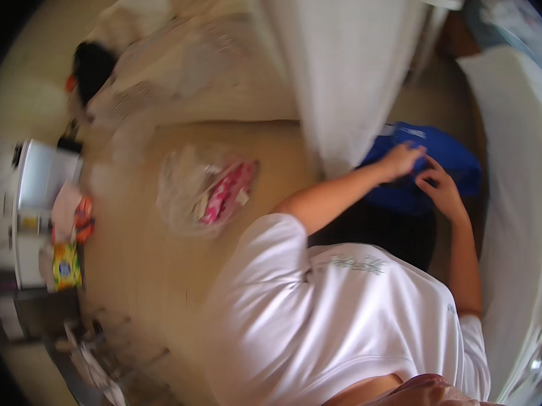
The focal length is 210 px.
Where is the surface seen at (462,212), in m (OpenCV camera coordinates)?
(0.364, 0.014, 0.272)

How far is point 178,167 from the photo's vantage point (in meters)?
0.78

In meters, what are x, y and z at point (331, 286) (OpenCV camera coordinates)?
(0.063, 0.087, 0.199)

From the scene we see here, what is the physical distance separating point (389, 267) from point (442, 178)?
9.71 inches

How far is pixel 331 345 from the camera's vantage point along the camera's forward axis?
0.470 ft

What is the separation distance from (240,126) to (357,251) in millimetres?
743

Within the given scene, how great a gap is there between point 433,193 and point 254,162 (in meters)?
0.68

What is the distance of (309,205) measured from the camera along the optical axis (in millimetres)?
380

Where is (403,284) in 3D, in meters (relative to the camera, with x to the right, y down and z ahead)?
(0.164, 0.101, 0.207)

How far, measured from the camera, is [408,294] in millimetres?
198

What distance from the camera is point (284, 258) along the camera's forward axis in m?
0.24

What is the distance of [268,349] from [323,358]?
0.155 ft

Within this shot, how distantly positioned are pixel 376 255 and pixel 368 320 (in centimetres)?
9.3

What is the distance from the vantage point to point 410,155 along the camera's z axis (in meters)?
0.34

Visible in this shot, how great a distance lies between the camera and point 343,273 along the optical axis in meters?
0.22

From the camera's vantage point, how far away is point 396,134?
464 millimetres

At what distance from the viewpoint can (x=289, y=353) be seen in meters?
0.14

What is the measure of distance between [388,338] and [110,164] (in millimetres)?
1585
